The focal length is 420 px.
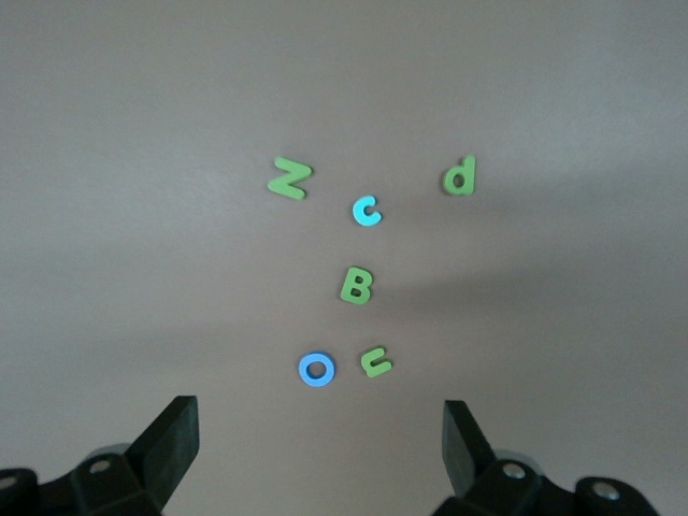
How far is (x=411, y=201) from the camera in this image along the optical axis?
36.3 centimetres

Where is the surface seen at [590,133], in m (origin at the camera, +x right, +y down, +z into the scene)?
(0.207, -0.110, 0.352)

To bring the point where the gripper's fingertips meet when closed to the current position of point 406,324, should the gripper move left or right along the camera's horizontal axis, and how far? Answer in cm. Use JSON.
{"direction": "right", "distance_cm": 6.5}

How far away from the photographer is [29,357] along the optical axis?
15.39 inches

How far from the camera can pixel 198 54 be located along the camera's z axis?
0.346m

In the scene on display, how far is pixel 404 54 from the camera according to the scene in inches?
13.54

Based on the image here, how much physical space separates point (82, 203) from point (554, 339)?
1.455 feet

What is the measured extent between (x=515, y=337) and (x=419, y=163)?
7.11 inches

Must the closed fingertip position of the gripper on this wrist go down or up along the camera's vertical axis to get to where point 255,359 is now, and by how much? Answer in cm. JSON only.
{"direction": "down", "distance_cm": 2.8}

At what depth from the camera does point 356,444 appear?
1.317 ft

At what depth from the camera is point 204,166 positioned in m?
0.361

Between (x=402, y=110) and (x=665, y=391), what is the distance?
0.358 metres

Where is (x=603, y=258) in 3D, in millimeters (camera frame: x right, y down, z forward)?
(229, -4, 369)

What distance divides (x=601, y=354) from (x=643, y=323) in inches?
1.83

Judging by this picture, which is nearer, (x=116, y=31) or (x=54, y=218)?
(x=116, y=31)

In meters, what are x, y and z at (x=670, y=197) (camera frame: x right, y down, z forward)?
(0.281, -0.057, 0.360)

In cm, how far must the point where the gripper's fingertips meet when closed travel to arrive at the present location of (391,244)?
22.5

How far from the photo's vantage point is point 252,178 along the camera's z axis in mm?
362

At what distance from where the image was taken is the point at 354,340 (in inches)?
15.14

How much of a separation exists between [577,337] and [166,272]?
0.381m

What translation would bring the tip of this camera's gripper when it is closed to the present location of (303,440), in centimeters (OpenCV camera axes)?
(-3.2, 10.9, 23.7)

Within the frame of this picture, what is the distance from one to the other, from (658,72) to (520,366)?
27.5 centimetres

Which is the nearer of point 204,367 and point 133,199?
point 133,199

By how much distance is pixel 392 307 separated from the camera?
1.244ft

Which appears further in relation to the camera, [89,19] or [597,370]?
[597,370]
